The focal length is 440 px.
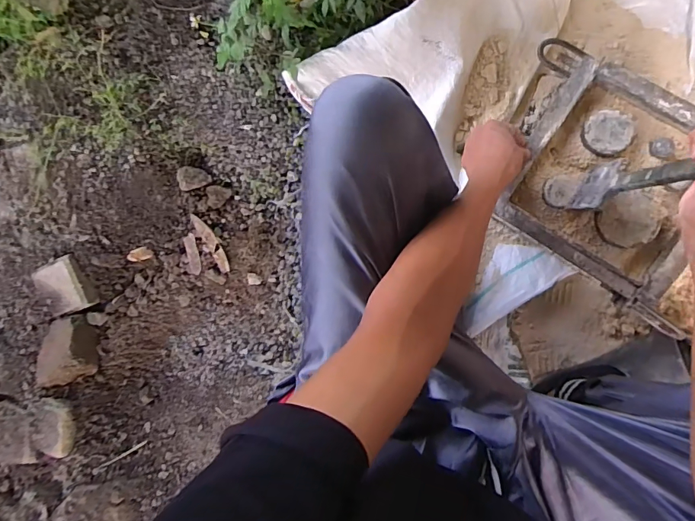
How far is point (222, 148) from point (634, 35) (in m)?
0.691

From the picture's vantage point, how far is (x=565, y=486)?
38.2 centimetres

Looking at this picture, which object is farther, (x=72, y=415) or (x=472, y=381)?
(x=72, y=415)

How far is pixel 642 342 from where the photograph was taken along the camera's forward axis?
2.117ft

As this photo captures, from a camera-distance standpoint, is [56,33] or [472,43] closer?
[472,43]

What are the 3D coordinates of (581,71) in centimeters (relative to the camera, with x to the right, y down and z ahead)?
(31.0, -25.1, 55.3)

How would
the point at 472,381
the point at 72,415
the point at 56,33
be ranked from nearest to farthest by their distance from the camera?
the point at 472,381
the point at 56,33
the point at 72,415

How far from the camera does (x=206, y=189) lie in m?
0.768

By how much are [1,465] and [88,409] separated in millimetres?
227

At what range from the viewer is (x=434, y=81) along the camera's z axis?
0.657 metres

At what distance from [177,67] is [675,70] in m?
0.808

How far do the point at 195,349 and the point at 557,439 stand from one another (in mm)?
653

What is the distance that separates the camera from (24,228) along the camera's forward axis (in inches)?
32.29

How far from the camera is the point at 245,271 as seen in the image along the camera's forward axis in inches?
31.53

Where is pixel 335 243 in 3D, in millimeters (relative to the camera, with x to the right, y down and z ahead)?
(-9, -16, 373)

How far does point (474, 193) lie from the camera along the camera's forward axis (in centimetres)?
44.2

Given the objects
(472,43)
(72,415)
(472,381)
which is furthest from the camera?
(72,415)

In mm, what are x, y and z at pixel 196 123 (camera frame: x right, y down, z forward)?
(-263, -241, 757)

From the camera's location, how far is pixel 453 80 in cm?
64.6

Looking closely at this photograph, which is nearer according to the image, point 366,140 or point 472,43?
point 366,140

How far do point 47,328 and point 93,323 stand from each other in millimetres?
93

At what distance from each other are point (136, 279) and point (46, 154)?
10.73 inches

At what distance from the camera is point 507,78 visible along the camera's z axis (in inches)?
25.84
